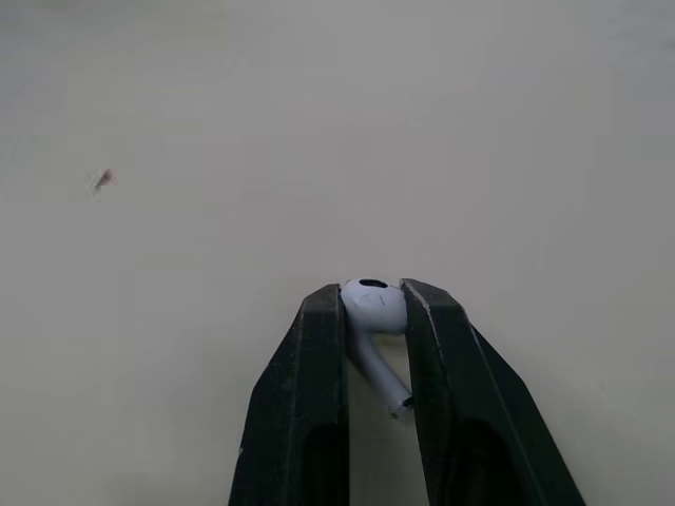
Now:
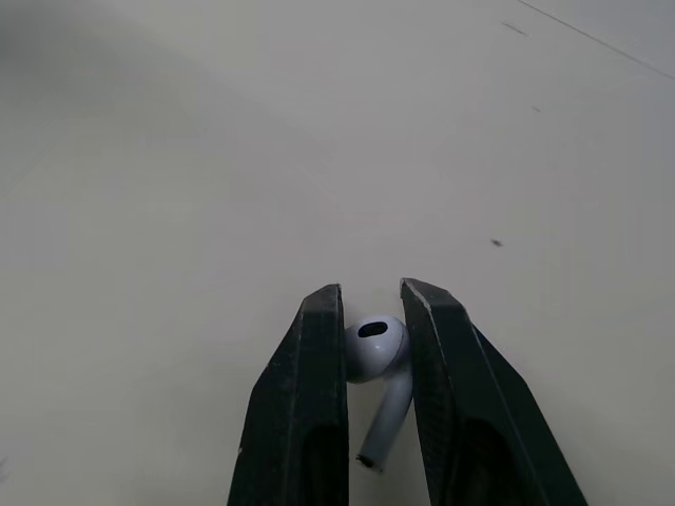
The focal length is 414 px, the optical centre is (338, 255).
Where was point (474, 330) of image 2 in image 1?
on the gripper
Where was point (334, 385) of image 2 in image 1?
on the gripper
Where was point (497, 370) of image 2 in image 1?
on the gripper
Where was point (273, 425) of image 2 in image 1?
on the gripper
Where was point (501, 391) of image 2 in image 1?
on the gripper
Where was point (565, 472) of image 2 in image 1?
on the gripper
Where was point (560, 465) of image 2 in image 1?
on the gripper
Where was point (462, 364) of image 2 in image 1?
on the gripper
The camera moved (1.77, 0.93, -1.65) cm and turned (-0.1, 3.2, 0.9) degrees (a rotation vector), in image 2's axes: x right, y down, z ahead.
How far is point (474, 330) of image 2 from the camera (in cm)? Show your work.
Match in image 1: it moves with the camera, so can't triangulate
Depth by eye: about 7.2 cm
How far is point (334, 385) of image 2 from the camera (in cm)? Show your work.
Match in image 1: it moves with the camera, so can't triangulate
Depth by eye: about 6.4 cm
